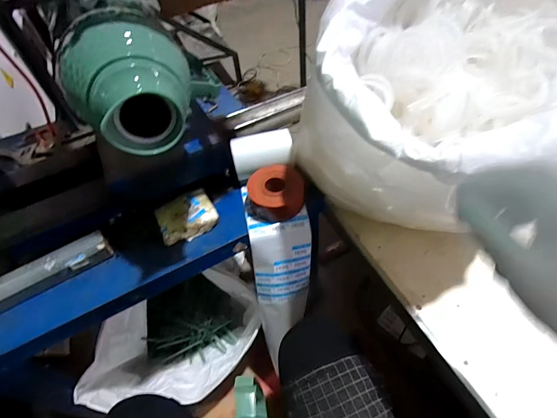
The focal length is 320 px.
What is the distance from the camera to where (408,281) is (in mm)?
561

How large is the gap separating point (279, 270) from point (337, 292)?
555 millimetres

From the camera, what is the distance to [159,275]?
522 millimetres

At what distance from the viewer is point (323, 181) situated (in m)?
0.561

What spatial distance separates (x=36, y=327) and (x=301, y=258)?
1.412 ft

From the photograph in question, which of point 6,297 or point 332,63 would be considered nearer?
point 332,63

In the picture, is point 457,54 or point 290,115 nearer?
point 457,54

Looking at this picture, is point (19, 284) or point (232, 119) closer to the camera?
point (19, 284)

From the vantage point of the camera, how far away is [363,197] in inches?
18.71

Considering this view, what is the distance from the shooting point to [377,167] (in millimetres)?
378

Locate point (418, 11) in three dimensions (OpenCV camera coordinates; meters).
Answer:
(0.210, -0.297, 0.485)

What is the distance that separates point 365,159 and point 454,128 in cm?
12.0

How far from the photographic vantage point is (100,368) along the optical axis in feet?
2.291

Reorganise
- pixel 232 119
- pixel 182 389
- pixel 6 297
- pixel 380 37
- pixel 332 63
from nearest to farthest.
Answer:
1. pixel 332 63
2. pixel 380 37
3. pixel 6 297
4. pixel 232 119
5. pixel 182 389

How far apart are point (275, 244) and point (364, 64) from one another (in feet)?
1.033

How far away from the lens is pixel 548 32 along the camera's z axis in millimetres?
389

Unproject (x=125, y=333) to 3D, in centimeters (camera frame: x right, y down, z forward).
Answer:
(-36.0, 29.5, 76.2)

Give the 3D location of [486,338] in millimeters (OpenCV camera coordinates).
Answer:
(313, 195, 478)

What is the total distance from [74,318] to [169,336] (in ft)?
1.653

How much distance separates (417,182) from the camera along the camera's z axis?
366mm

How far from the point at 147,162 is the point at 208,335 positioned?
0.519m

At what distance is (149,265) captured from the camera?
0.545m

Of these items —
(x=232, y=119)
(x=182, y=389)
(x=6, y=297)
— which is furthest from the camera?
(x=182, y=389)
